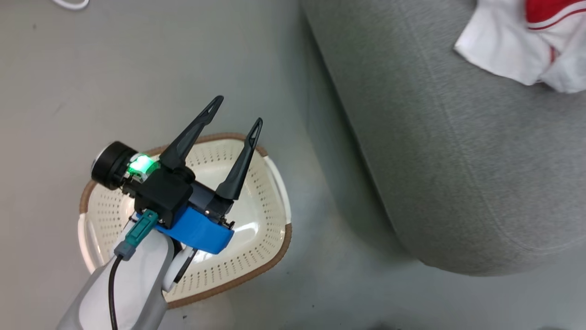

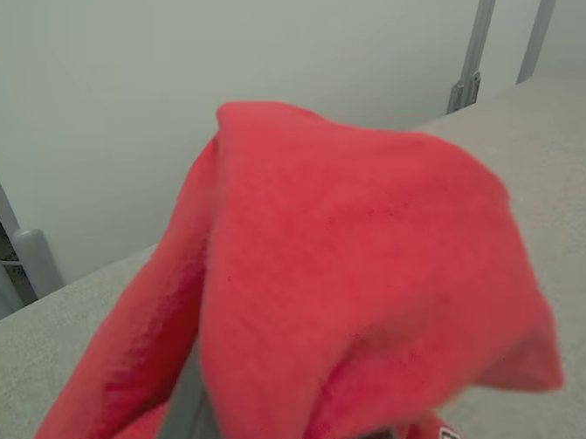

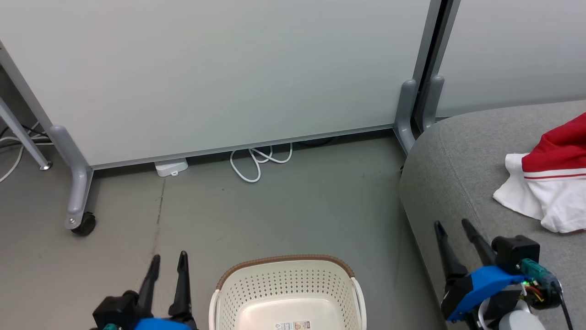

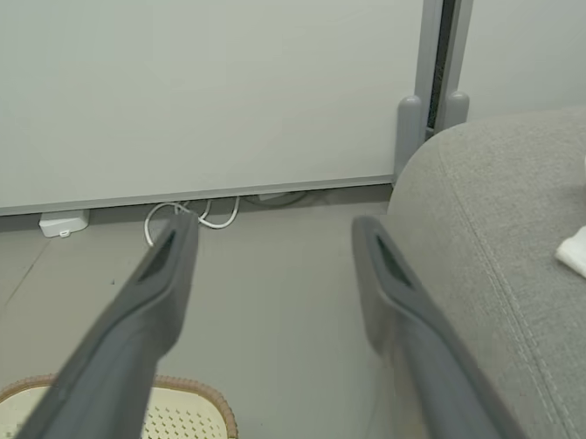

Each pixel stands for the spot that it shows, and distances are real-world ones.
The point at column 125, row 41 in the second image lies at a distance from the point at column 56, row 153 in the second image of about 16.6 cm.
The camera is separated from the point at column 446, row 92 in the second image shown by 104.1 cm.
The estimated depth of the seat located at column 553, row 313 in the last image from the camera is 25.6 cm.
